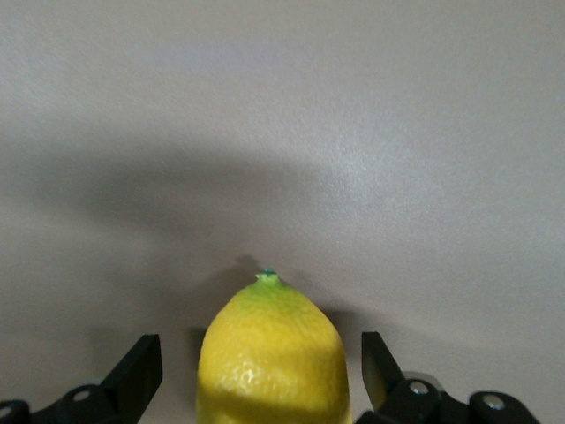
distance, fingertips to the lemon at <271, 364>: 6 cm
